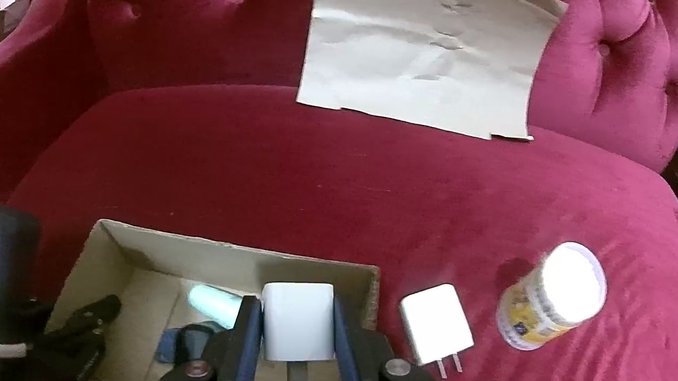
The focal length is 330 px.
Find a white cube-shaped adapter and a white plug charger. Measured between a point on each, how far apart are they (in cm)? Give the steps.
White cube-shaped adapter: pixel (297, 319), depth ≈ 11.3 cm
White plug charger: pixel (437, 330), depth ≈ 20.4 cm
Gap across the image ≈ 10.5 cm
Depth gap = 20.4 - 11.3 = 9.1 cm
Distance = sqrt(gap across the image^2 + depth gap^2) = sqrt(10.5^2 + 9.1^2) = 13.9 cm
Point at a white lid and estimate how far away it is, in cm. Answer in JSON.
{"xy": [552, 297], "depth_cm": 15.8}
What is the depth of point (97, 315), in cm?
20.9
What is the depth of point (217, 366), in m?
0.081
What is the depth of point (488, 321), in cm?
22.2
